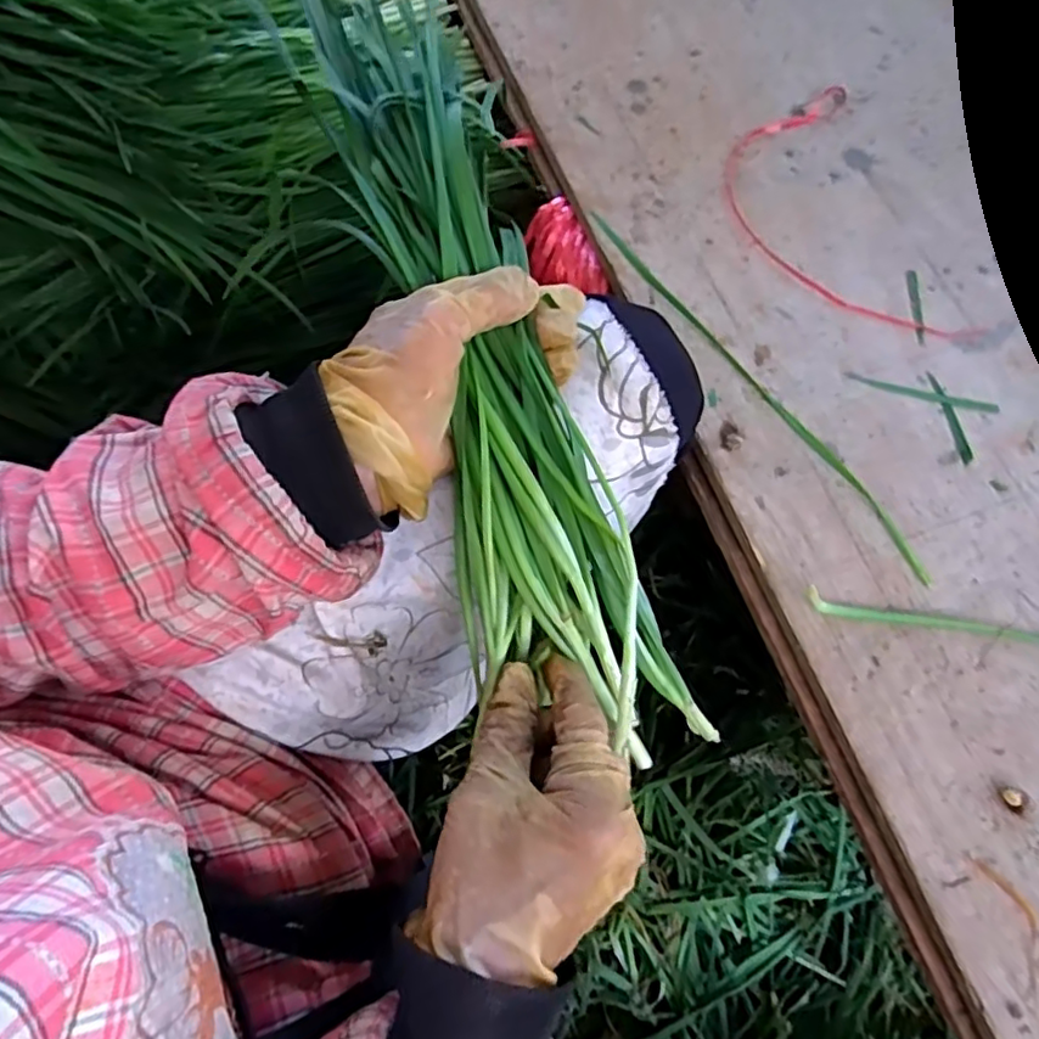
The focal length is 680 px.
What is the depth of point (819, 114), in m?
0.46
